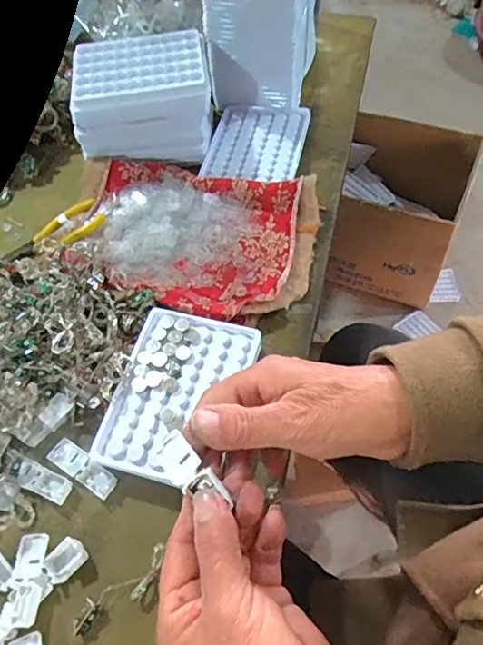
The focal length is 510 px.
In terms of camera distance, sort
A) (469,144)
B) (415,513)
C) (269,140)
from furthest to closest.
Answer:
(469,144) → (269,140) → (415,513)

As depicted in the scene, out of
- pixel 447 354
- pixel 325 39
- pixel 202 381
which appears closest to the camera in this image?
pixel 447 354

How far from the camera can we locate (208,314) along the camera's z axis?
1.370 ft

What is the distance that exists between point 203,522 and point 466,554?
21.0 cm

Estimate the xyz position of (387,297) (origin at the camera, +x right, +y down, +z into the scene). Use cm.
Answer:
(35.3, -6.0, 122.8)

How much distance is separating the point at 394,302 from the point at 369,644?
0.915m

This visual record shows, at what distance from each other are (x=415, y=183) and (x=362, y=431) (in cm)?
108.2

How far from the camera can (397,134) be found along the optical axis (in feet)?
3.726

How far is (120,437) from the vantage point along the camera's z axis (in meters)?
0.366

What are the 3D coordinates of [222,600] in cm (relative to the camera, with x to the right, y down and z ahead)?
(-0.9, 12.9, 23.5)

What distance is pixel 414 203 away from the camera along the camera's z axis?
126.0cm

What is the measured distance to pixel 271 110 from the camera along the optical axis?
549mm

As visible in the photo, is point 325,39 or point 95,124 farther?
point 325,39

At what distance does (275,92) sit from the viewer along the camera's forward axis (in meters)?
0.532

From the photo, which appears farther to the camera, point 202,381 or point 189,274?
point 189,274

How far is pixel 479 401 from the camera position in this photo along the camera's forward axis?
0.256 metres

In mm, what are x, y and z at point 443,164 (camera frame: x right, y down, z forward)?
(450, -351, 1129)

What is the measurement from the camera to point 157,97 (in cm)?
46.1

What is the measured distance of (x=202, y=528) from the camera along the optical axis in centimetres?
26.5

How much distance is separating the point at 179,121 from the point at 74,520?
14.20 inches

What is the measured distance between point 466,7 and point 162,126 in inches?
71.78

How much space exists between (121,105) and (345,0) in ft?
6.121
